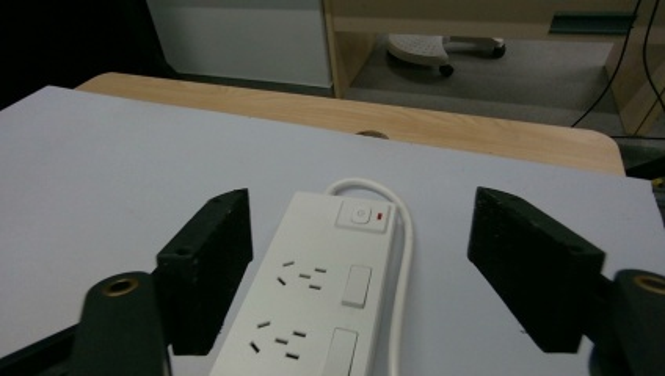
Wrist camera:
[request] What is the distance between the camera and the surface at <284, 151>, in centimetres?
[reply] 36.9 cm
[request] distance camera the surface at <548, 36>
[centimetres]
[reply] 121.0 cm
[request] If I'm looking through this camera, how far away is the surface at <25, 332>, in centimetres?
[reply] 24.4 cm
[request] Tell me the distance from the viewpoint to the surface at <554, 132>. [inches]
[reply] 14.9 in
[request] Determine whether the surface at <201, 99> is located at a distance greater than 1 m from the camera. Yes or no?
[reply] no
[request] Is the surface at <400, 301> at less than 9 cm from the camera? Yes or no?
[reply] no
